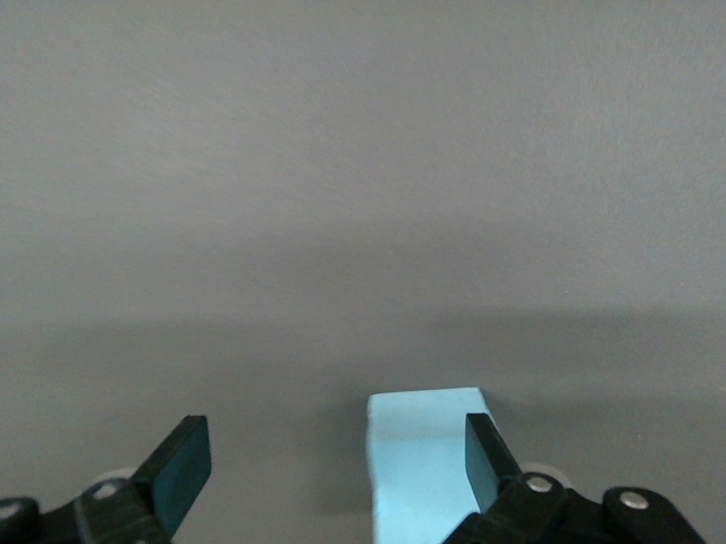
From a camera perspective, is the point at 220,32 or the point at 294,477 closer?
the point at 220,32

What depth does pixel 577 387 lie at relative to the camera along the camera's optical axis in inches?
10.01

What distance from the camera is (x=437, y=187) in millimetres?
245

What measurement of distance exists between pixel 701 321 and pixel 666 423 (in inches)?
2.46

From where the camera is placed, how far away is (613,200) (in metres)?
0.241

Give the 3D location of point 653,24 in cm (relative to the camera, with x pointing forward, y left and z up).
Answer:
(23.0, -15.1, 13.3)

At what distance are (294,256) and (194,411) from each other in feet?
0.377

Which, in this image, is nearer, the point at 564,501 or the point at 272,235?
the point at 564,501

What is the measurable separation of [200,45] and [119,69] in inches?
1.92

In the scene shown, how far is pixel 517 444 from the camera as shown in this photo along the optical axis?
260 mm

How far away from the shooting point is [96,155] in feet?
0.833

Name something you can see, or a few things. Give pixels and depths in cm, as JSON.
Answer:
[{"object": "blue block", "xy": [422, 469], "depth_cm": 22.4}]

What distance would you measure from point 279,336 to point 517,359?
140 mm

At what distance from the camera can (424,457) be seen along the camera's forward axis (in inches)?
9.00

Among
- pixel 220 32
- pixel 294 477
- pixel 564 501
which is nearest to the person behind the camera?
pixel 564 501

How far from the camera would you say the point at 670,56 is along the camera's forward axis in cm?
23.1

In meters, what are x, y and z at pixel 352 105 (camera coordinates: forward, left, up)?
(0.242, 0.008, 0.095)

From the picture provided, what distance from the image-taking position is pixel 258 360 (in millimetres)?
263
